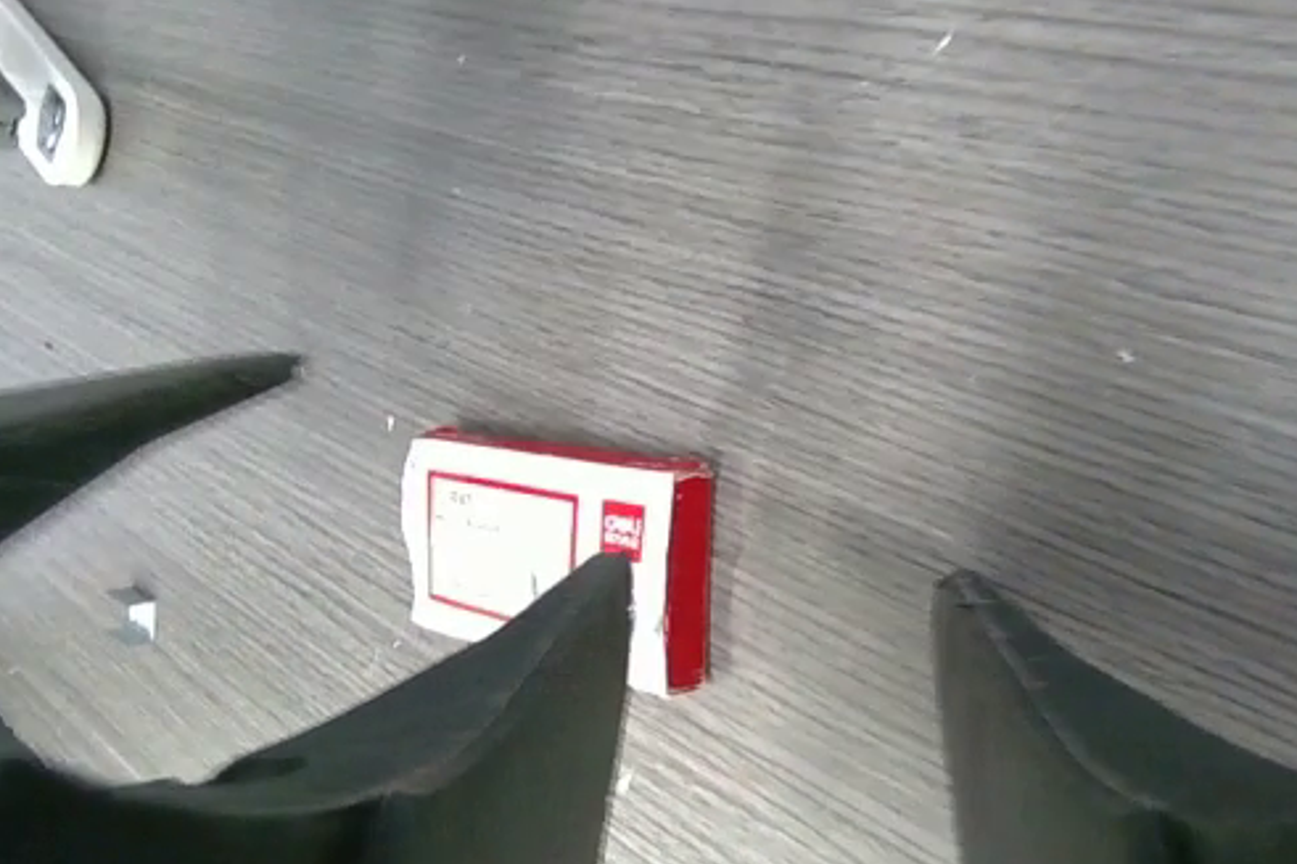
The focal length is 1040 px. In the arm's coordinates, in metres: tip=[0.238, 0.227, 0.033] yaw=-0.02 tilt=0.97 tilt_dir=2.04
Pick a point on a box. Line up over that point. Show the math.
Box: at (505, 516)
Where the gripper would land: (851, 569)
Offset right in the image ≈ -0.067 m
Offset up in the image ≈ 0.005 m
Image right, in the arm's axes = (cos(yaw), sin(yaw)) = (cos(-0.02), sin(-0.02)) = (1.000, -0.020)
Image up, in the arm's axes = (-sin(yaw), cos(yaw)) = (0.020, 1.000)
Move = offset right × image right + offset up × image up = -0.067 × (1.000, -0.020) + 0.005 × (0.020, 1.000) = (-0.067, 0.006) m
New position = tip + move = (0.238, 0.227) + (-0.067, 0.006) = (0.171, 0.233) m
Length of the move = √((-0.067)² + 0.006²) = 0.067 m
Lined up already (within 0.02 m)? 0.067 ≥ 0.02, so no
